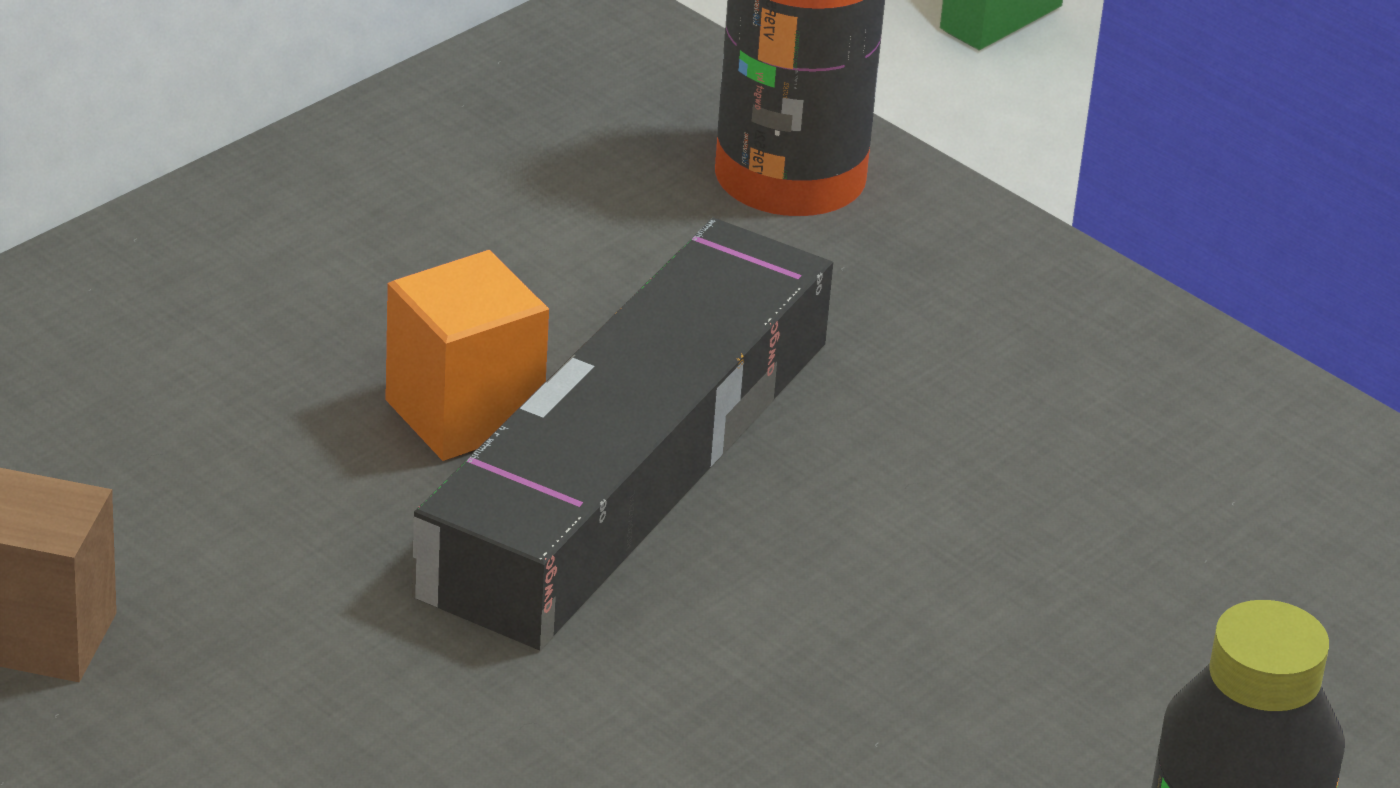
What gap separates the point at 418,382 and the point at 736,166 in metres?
0.18

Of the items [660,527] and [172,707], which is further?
[660,527]

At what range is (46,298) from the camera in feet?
4.44

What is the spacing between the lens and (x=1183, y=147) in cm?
185.0

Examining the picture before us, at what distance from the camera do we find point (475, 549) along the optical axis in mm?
1217

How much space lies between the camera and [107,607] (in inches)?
47.97

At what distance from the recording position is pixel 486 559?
47.91 inches

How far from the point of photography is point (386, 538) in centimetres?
126.5

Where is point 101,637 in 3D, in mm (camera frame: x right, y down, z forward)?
(-178, 73, 1218)

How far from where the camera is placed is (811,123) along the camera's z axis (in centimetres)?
139.4

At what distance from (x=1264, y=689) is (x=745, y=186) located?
15.67 inches

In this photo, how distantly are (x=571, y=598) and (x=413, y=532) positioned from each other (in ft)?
0.17

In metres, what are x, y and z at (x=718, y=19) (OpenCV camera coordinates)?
(0.012, -0.249, 2.714)

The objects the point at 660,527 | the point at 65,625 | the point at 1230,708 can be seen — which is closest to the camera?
the point at 1230,708

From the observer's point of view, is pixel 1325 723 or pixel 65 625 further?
pixel 65 625

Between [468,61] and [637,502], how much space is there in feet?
0.93

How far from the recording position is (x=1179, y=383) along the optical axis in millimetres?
1353
